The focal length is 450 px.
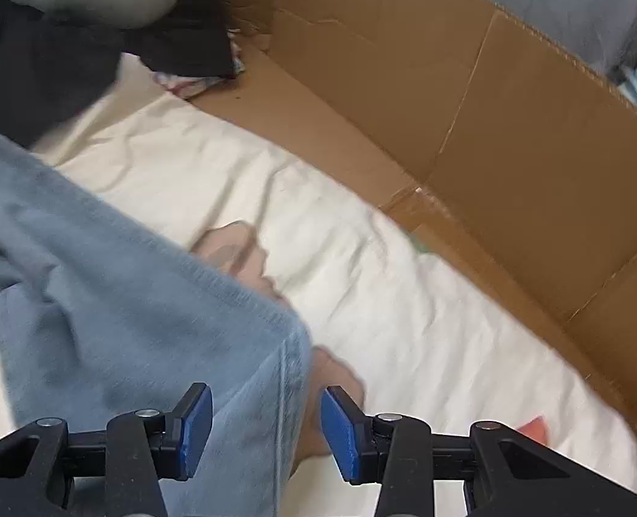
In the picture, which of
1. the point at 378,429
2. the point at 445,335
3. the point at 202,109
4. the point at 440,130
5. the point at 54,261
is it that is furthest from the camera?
the point at 202,109

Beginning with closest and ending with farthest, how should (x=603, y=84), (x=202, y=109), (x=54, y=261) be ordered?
(x=603, y=84) → (x=54, y=261) → (x=202, y=109)

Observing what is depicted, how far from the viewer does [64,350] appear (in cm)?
31.5

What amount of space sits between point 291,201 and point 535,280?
10.38 inches

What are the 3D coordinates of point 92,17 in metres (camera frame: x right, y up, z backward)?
(-0.258, 0.293, -0.434)

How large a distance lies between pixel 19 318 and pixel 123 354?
0.313 feet

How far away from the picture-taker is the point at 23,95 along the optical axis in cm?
40.0

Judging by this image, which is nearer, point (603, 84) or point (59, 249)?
point (603, 84)

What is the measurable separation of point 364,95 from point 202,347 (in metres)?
0.35

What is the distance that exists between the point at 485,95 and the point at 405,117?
115 millimetres

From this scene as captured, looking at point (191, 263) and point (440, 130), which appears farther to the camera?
point (440, 130)

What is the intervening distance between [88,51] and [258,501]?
0.47m

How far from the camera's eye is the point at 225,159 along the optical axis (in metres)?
0.46

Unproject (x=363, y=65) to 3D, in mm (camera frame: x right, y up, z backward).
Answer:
(56, 225, -497)

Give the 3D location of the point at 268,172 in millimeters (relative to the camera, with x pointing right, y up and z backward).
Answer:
(-51, 89, -459)

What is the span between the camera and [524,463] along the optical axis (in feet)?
0.26

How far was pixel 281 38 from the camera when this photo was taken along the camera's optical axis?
0.58m

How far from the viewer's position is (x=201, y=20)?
567 mm

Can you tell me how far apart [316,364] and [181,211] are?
0.632ft

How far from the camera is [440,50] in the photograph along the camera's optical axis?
0.40 m

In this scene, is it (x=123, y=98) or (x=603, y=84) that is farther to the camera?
(x=123, y=98)

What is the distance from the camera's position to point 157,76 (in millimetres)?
502

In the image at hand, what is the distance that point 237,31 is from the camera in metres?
0.64
